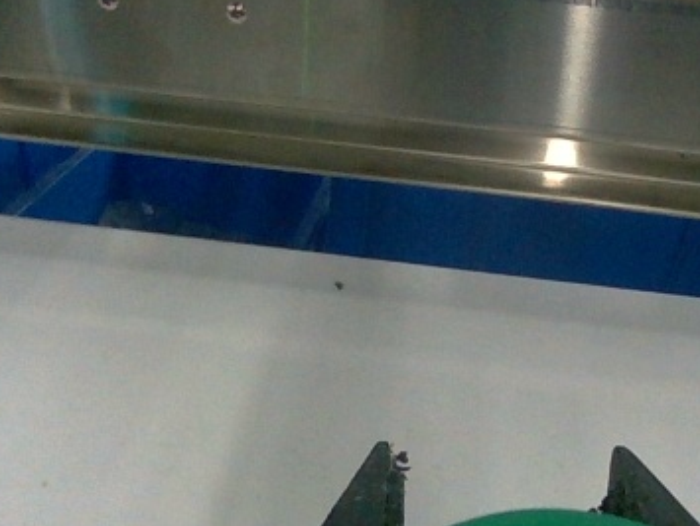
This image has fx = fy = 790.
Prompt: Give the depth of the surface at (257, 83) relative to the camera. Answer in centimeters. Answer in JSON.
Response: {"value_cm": 36.5}

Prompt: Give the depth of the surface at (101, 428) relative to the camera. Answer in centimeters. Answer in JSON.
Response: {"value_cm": 36.5}

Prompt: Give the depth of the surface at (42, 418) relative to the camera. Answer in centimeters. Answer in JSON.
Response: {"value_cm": 37.0}

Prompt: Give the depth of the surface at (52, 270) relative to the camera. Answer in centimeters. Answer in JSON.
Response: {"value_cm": 44.9}

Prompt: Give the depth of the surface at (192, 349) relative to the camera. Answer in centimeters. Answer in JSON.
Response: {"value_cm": 40.2}

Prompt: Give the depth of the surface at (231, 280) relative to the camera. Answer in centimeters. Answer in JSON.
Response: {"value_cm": 44.2}

